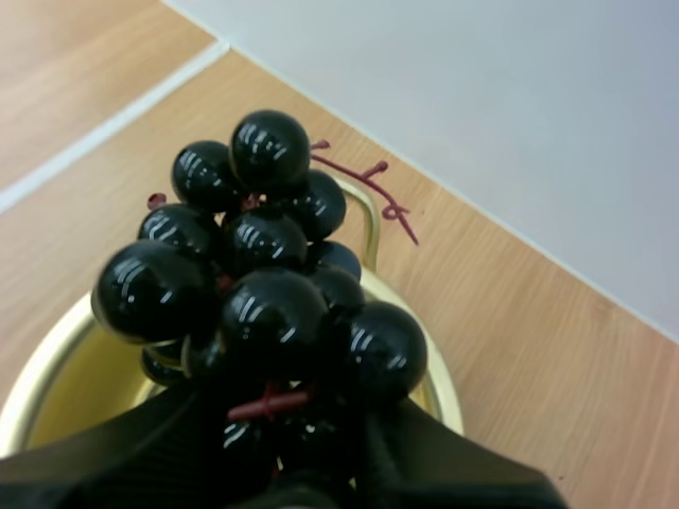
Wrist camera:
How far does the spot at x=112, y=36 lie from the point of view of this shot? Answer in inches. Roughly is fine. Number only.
13
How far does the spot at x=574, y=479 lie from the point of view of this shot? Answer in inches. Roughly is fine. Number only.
9
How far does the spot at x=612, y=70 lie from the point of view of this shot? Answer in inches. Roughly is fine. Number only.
9
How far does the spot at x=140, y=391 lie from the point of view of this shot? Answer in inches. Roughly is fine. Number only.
8
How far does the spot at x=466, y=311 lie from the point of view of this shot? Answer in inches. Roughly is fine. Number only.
10
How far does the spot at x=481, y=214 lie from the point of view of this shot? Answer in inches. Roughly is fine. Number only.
11
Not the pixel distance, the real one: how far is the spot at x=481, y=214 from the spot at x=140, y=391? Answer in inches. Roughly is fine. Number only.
9
